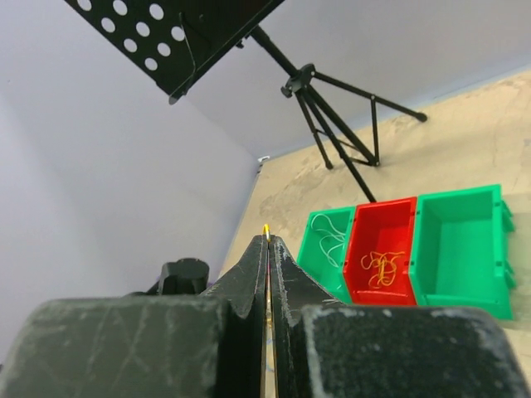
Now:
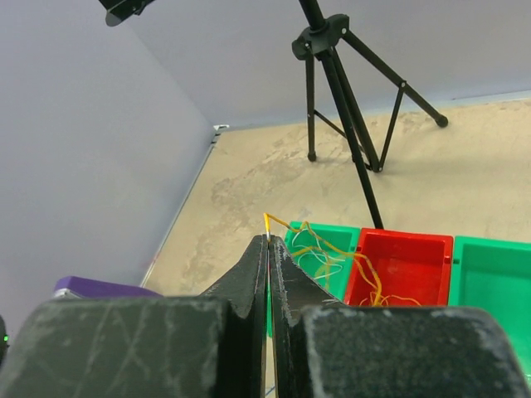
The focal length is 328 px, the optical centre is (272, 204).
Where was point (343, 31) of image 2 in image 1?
[312, 73]
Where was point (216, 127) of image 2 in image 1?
[259, 159]
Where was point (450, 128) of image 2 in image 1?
[429, 121]
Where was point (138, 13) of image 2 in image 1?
[185, 94]
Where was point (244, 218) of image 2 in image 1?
[284, 222]
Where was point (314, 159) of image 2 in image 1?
[331, 167]
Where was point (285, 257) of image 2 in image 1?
on the gripper
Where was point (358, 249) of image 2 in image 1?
[354, 221]
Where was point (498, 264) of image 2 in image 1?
[456, 211]
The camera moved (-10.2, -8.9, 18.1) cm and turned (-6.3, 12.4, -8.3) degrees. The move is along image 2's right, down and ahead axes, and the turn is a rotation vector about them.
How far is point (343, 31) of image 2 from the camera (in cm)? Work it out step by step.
In image 1: (312, 73)
Lens distortion: small
Corrected for the turn = (312, 73) rotated by (6.3, -12.4, 8.3) degrees = (263, 33)
Disparity in x = 263 − 343 = -80 px
Pixels from centre = 263 − 272 = -9 px
Depth = (focal length × move right − pixels from centre × move ahead) / disparity = (328 × (-10.2) − (-9) × 18.1) / (-80) = (-3345.6 − (-162.9)) / (-80) = -3182.7 / (-80) = 39.8 cm
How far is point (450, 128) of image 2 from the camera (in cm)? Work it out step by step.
In image 1: (429, 121)
Lens distortion: small
Corrected for the turn = (429, 121) rotated by (6.3, -12.4, 8.3) degrees = (364, 107)
Disparity in x = 364 − 450 = -86 px
Pixels from centre = 364 − 272 = 92 px
Depth = (focal length × move right − pixels from centre × move ahead) / disparity = (328 × (-10.2) − 92 × 18.1) / (-86) = (-3345.6 − 1665.2) / (-86) = -5010.8 / (-86) = 58.3 cm
